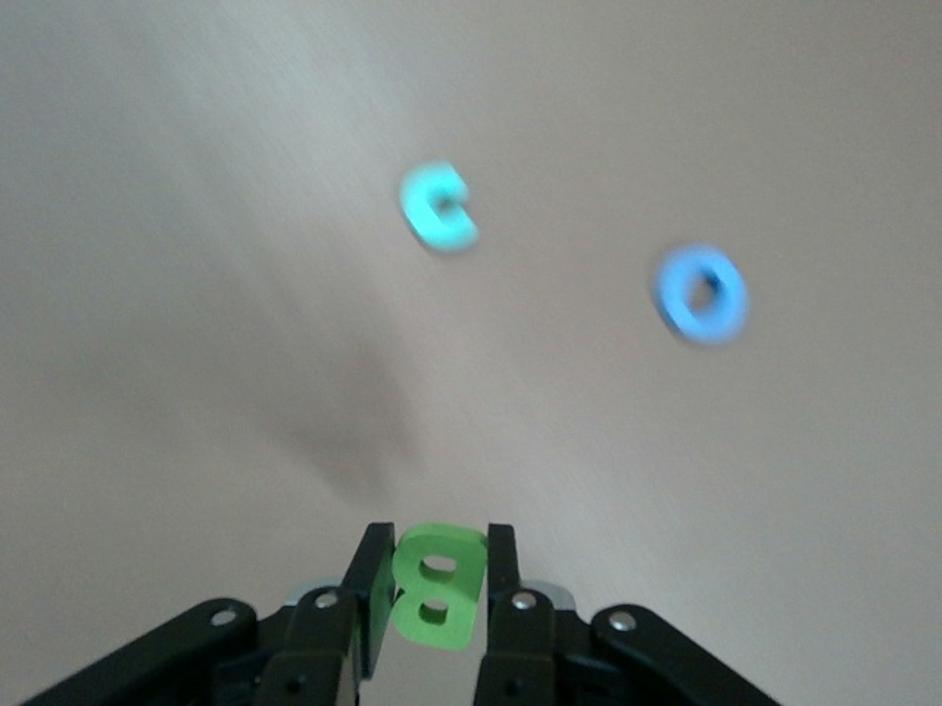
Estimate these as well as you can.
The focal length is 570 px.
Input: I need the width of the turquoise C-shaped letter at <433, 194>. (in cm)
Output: approx. 2.0cm
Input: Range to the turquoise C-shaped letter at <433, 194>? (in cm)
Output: approx. 19.9cm
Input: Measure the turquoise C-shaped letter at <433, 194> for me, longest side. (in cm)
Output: approx. 3.1cm
